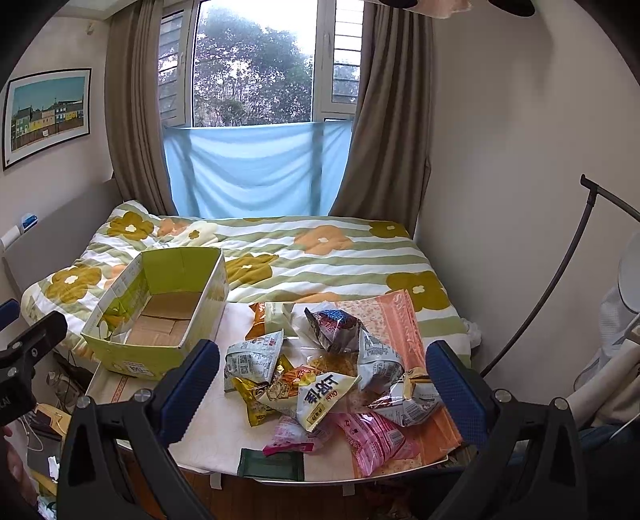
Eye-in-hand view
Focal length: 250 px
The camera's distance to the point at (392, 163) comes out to 1355mm.
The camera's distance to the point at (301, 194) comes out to 1645mm.
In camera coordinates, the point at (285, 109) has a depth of 1334mm.
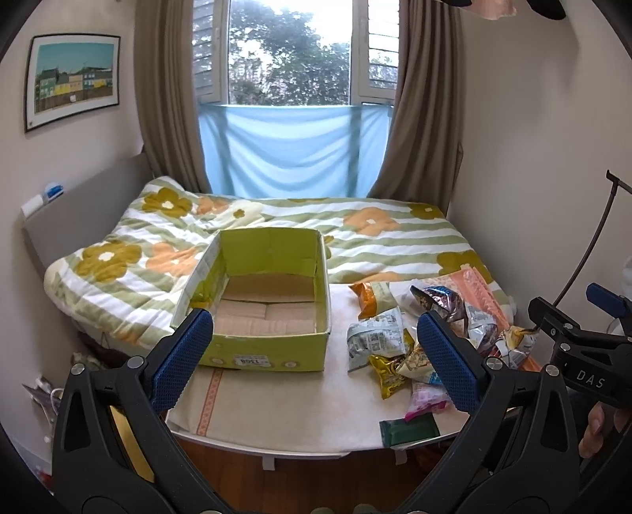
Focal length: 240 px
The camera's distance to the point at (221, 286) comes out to 544mm.
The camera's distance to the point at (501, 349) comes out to 305mm.
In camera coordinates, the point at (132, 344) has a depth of 602mm.
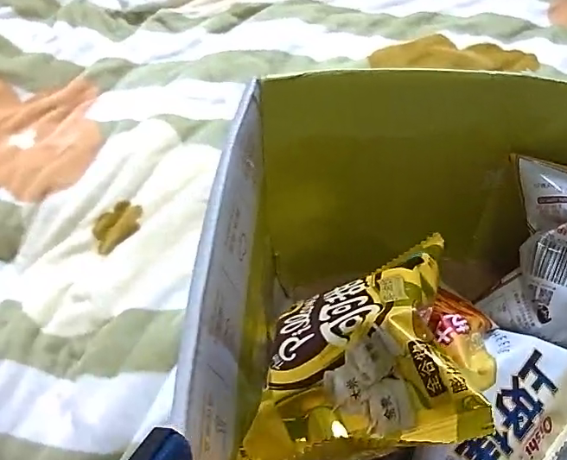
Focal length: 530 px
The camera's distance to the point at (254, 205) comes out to 220mm.
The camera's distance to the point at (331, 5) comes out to 794mm.
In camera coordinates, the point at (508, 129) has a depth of 237mm.
